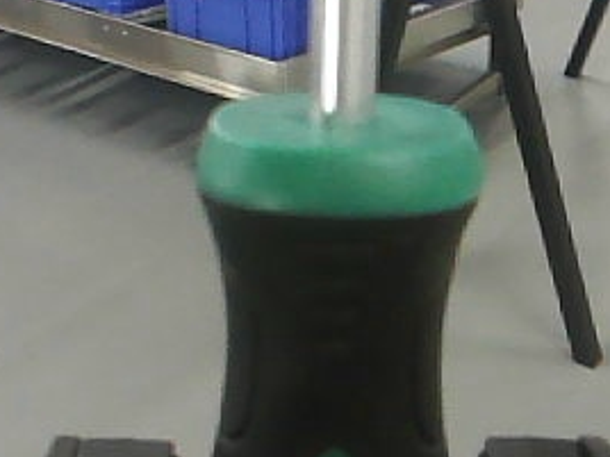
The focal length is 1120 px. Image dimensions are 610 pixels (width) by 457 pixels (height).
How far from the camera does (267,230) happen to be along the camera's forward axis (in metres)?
0.097

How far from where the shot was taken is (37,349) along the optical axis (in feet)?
6.581

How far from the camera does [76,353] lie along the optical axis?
6.513 ft

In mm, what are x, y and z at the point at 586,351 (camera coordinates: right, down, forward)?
(463, 203, 1854)

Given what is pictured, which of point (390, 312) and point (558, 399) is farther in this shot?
point (558, 399)

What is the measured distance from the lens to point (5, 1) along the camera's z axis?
2575mm

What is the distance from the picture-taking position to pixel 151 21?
94.74 inches

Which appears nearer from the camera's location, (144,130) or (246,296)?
(246,296)

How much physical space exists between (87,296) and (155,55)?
527 millimetres

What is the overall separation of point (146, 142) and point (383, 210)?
2.611 m

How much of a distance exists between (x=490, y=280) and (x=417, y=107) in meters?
2.007

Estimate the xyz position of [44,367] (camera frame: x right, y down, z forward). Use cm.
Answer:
(-45.0, 24.0, 196.0)

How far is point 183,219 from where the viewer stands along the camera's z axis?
2.350 meters

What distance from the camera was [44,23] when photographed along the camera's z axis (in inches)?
98.87

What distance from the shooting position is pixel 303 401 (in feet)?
0.332

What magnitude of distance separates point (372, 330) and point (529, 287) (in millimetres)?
2008

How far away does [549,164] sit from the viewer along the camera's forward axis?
1735 millimetres

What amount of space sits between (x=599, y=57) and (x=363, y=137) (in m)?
2.957

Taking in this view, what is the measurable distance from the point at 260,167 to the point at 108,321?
2.008 metres

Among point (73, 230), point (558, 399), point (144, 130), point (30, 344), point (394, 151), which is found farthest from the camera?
point (144, 130)

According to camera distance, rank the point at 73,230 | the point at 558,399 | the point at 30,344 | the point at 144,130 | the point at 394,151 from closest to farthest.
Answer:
the point at 394,151, the point at 558,399, the point at 30,344, the point at 73,230, the point at 144,130

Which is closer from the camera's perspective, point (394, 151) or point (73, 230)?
point (394, 151)

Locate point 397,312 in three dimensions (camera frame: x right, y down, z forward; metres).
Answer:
(0.008, 0.008, 0.100)
